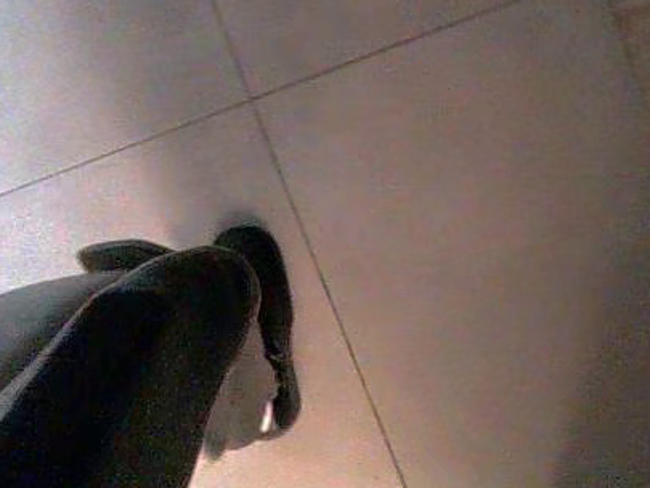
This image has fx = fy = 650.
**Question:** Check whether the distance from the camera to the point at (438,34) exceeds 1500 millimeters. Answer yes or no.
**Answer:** no

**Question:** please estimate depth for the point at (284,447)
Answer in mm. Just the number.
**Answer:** 645

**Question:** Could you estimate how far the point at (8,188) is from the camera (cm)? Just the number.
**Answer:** 62.9

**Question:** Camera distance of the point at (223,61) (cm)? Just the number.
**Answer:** 61.4

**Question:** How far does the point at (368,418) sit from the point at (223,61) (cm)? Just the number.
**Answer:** 36.8

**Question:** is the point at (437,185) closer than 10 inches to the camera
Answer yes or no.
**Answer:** no

